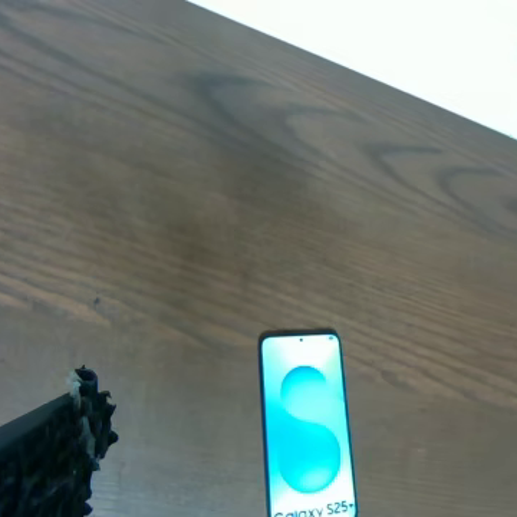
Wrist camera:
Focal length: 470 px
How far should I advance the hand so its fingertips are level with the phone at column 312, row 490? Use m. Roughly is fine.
0.19 m
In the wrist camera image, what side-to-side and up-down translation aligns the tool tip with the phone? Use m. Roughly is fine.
0.01 m left, then 0.26 m down
